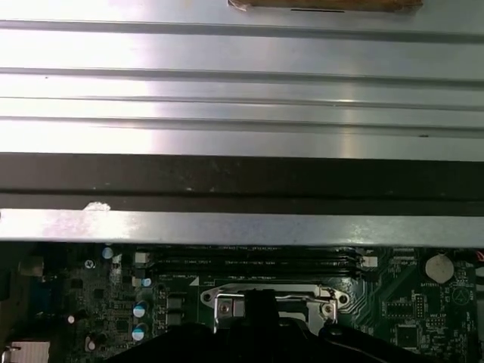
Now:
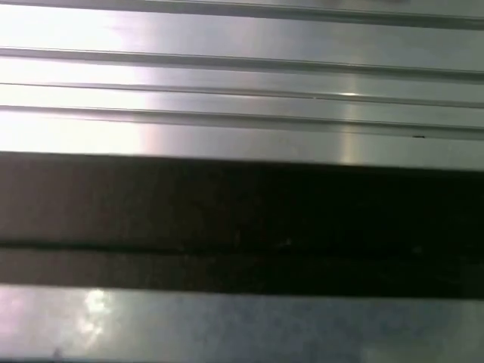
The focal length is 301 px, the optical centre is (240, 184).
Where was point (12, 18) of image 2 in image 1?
[76, 44]
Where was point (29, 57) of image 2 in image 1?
[91, 76]
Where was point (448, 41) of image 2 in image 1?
[447, 54]
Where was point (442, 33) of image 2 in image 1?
[441, 48]
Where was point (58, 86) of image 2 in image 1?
[116, 100]
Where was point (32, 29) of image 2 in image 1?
[93, 52]
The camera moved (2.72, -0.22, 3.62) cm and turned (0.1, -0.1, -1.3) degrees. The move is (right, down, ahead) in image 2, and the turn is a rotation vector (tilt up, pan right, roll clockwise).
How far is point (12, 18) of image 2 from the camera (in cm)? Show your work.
Same point in image 1: (76, 44)
Lens distortion: small
Corrected for the turn = (76, 44) rotated by (-0.1, 0.1, 1.3) degrees = (80, 41)
Disparity in x = 80 - 12 = 68 px
Pixels from centre = 80 - 240 = -160 px
Depth = (focal length * move right - pixels from centre * move ahead) / disparity = (301 * 2.72 - (-160) * 3.62) / 68 = (818.72 - (-579.2)) / 68 = 1397.92 / 68 = 20.6 cm
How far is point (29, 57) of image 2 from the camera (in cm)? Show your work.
Same point in image 1: (91, 76)
Lens distortion: small
Corrected for the turn = (91, 76) rotated by (-0.1, 0.1, 1.3) degrees = (94, 73)
Disparity in x = 94 - 29 = 65 px
Pixels from centre = 94 - 240 = -146 px
Depth = (focal length * move right - pixels from centre * move ahead) / disparity = (301 * 2.72 - (-146) * 3.62) / 65 = (818.72 - (-528.52)) / 65 = 1347.24 / 65 = 20.7 cm
